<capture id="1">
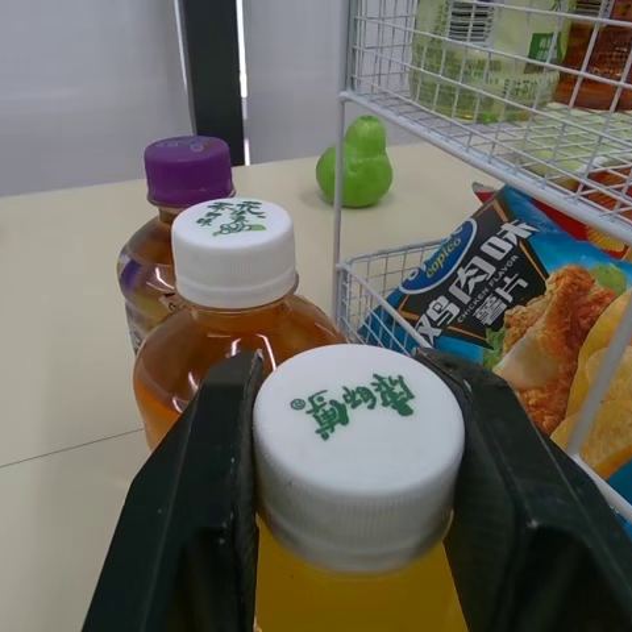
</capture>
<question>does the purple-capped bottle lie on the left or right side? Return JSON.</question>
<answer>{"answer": "left"}</answer>
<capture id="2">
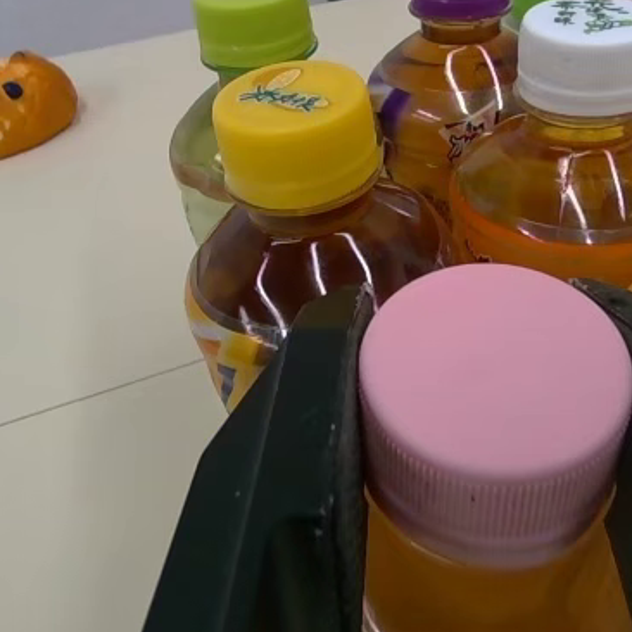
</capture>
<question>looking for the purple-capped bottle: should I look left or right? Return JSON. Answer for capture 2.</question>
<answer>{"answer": "right"}</answer>
